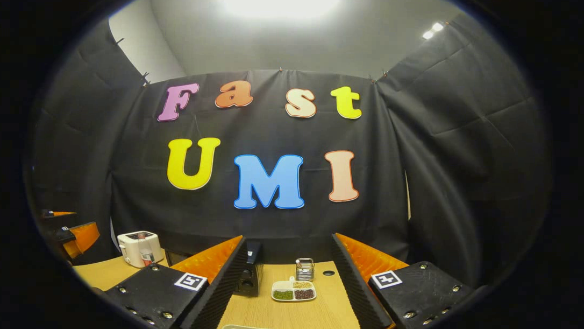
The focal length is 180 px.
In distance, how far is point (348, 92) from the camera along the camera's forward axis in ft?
3.250

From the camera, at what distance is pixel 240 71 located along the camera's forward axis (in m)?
1.007

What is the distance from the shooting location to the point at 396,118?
89.2cm

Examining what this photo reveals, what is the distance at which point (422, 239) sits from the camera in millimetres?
618

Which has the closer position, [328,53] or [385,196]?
[385,196]

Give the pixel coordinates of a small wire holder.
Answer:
(305, 269)

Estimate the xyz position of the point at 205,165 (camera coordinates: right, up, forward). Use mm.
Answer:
(-440, -6, 806)

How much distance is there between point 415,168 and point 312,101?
0.723 meters

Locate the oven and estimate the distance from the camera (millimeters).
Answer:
[253,274], 431 millimeters

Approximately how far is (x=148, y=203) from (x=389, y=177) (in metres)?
1.369

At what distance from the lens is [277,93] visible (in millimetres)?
950

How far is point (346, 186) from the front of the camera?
819 millimetres

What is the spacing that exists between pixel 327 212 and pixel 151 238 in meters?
0.864

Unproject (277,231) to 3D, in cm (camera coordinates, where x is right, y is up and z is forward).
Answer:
(-6.4, -35.1, 74.6)

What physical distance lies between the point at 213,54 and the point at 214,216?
230.7 centimetres

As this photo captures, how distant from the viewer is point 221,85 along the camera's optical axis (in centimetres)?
95.6

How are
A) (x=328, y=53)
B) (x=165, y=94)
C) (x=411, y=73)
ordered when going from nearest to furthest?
(x=411, y=73), (x=165, y=94), (x=328, y=53)

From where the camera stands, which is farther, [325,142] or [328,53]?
[328,53]

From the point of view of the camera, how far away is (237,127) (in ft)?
2.849
